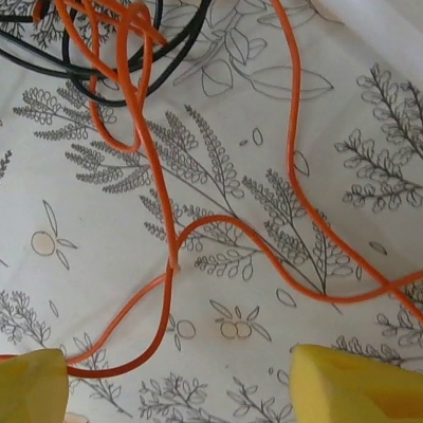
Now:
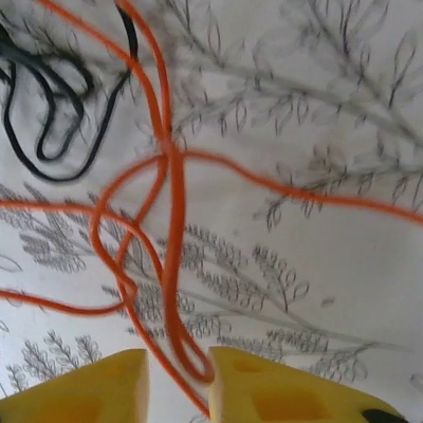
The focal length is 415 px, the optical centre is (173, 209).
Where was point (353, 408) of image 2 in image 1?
on the gripper
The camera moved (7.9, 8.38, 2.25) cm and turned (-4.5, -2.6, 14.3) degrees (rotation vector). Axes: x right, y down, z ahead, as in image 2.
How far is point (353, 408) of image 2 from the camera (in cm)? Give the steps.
Same point in image 1: it moves with the camera, so can't triangulate
Estimated depth ≈ 6.4 cm
